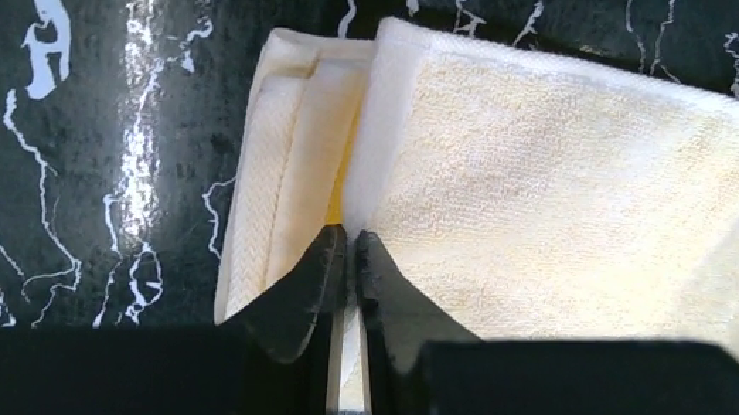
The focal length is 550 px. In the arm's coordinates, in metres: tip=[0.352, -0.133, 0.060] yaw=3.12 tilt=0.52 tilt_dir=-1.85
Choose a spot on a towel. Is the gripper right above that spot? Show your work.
Towel: pixel (559, 197)
Where the gripper would land: (340, 205)
Offset right in the picture ≈ 0.076 m
Offset up in the picture ≈ -0.001 m
Picture right, in the arm's axes = (cos(yaw), sin(yaw)) = (cos(3.12), sin(3.12)) = (-1.000, 0.022)
Picture up, in the arm's axes = (-sin(yaw), cos(yaw)) = (-0.022, -1.000)
Move = offset right * picture right + offset up * picture up = 0.076 * (-1.000, 0.022) + (-0.001) * (-0.022, -1.000) = (-0.076, 0.003) m
Goal = tip + move = (0.352, -0.133) + (-0.076, 0.003) = (0.276, -0.130) m
Length of the move = sqrt((-0.076)^2 + 0.003^2) = 0.076 m
Lined up (within 0.02 m)? 0.076 >= 0.02, so no
